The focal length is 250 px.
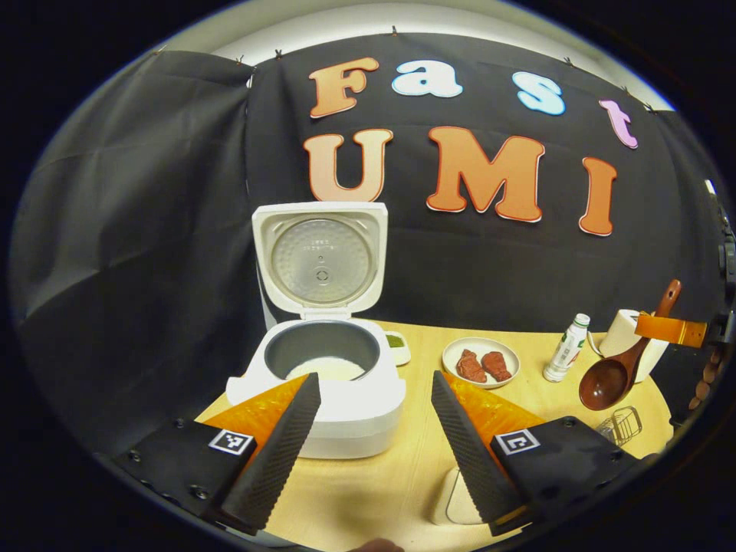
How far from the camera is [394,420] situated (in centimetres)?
24.3

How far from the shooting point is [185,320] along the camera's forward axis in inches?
25.81

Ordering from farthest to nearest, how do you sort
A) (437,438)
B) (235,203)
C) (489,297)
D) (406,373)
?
(235,203) > (489,297) > (406,373) > (437,438)

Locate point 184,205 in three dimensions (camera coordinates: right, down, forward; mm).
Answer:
(-611, -268, 617)

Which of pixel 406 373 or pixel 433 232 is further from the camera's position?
pixel 433 232

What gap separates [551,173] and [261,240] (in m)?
0.789

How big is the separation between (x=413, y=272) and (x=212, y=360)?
0.842m

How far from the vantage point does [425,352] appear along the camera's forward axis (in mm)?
605

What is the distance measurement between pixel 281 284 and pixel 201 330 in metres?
0.542

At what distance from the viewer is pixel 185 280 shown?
2.161 feet

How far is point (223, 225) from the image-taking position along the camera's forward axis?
0.817m

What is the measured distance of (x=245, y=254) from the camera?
3.142 ft

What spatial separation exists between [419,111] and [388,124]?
11.4 centimetres

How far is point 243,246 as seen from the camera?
938mm

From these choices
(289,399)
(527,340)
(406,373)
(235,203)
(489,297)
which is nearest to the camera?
(289,399)

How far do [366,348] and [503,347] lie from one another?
0.367 metres

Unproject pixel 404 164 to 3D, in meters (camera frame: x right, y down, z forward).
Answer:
(0.109, -0.388, 0.675)

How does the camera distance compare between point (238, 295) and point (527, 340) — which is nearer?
point (527, 340)

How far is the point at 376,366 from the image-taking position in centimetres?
34.5

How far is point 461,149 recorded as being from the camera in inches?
23.11

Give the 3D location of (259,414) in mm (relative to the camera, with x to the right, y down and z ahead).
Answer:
(-51, 72, 89)

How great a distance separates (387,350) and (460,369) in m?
0.229

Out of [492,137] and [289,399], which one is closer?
[289,399]
